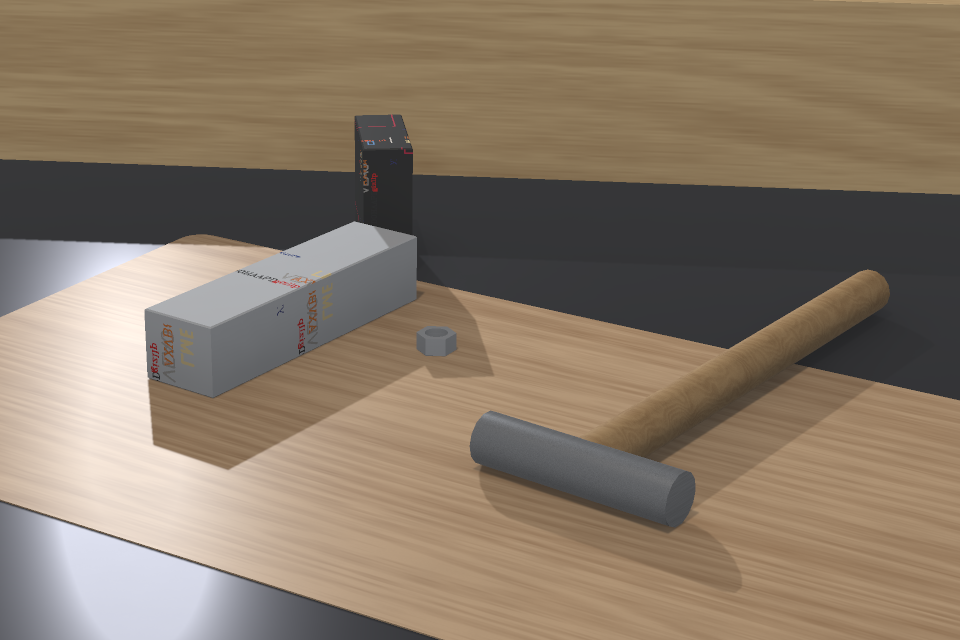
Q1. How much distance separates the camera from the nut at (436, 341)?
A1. 3.7 ft.

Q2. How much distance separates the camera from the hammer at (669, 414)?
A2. 3.3 ft.

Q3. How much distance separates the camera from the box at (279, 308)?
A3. 3.6 ft.

